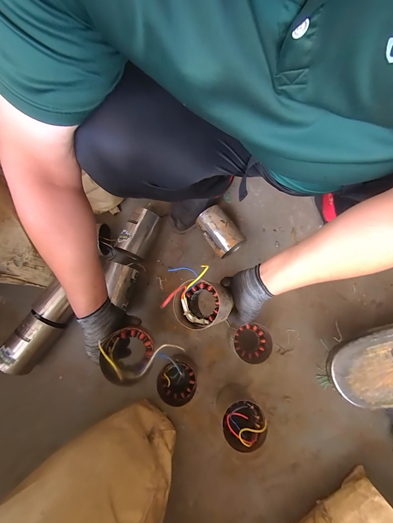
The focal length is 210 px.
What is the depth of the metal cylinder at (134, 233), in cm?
62.3
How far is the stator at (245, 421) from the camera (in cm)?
48.2
